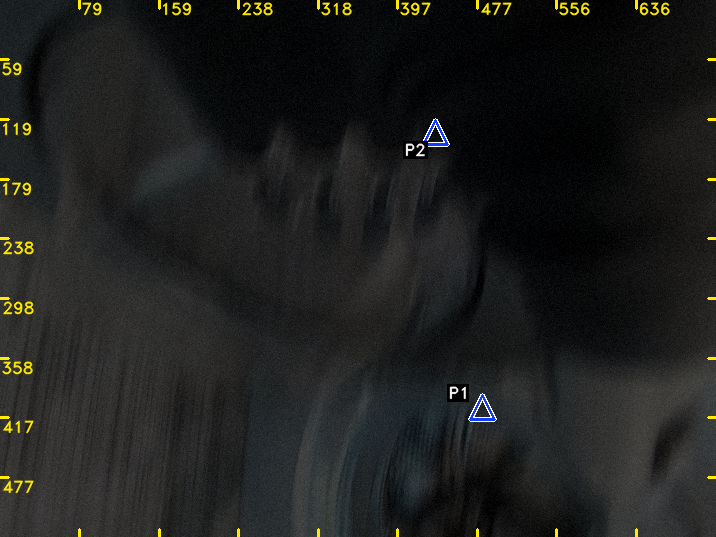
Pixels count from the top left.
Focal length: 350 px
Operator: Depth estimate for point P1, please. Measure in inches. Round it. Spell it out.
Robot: Fifteen inches
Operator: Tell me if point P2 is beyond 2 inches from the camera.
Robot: Yep
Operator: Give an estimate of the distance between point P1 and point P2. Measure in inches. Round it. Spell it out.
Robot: Fourteen inches
